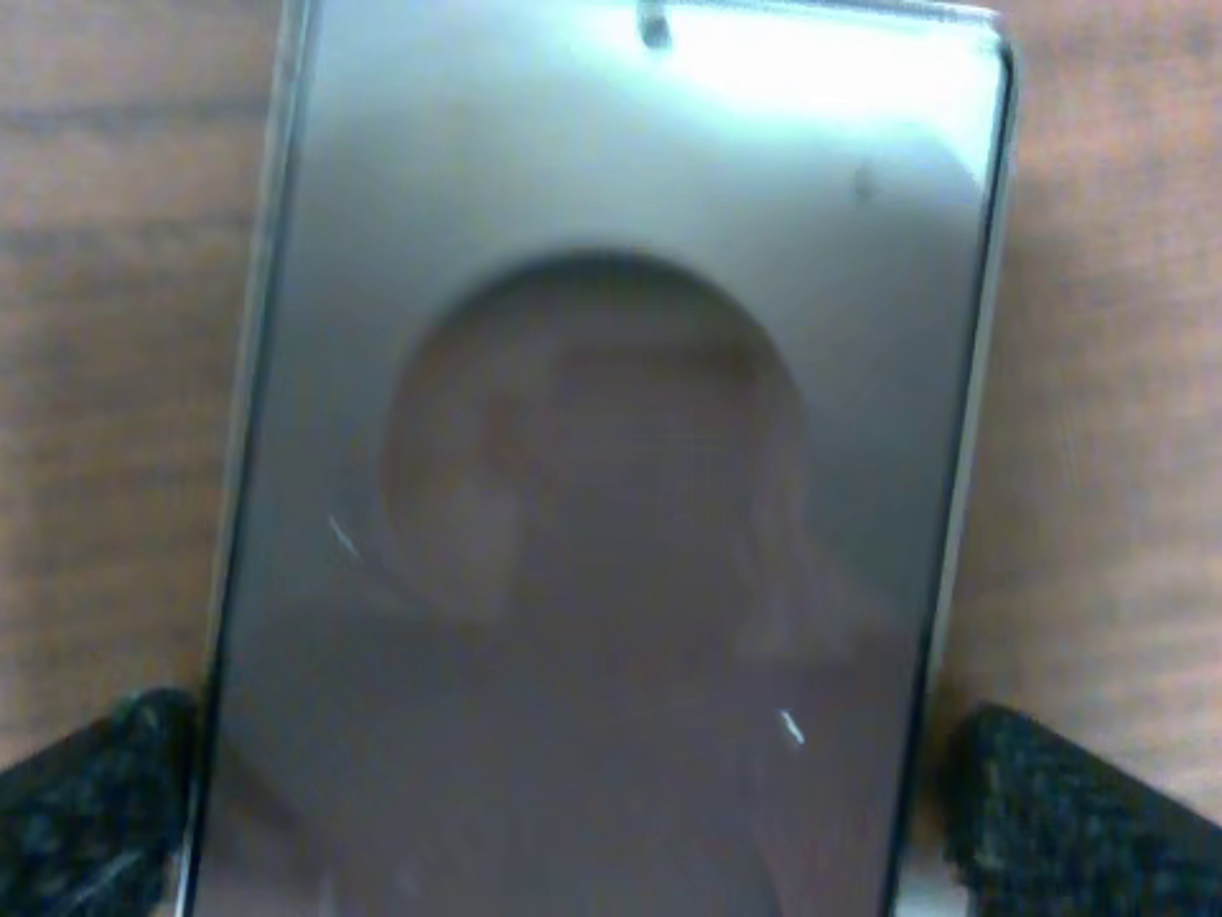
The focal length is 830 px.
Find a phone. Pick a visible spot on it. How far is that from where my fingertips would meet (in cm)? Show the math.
Where the fingertips would meet: pixel (567, 752), depth ≈ 9.5 cm
Phone: pixel (630, 253), depth ≈ 8.3 cm
Forward = object depth − fingertip depth = 8.3 − 9.5 = -1.2 cm
Right of the fingertips ≈ 0.6 cm
Down from the fingertips ≈ -5.4 cm
Total distance = √(forward² + right² + down²) = √((-1.2)² + 0.6² + (-5.4)²) = 5.6 cm
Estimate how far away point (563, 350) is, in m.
0.084
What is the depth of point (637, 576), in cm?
8.5
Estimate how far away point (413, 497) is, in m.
0.085
